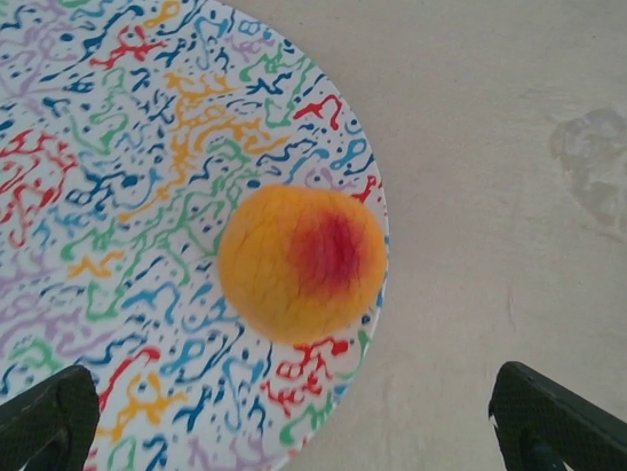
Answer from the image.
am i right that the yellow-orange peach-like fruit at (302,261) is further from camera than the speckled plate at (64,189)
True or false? false
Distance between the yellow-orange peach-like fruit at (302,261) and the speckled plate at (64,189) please 4.9 inches
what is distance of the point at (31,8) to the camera 8.3 inches
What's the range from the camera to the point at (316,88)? 9.0 inches
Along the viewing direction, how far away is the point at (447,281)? 8.8 inches
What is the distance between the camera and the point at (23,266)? 7.2 inches
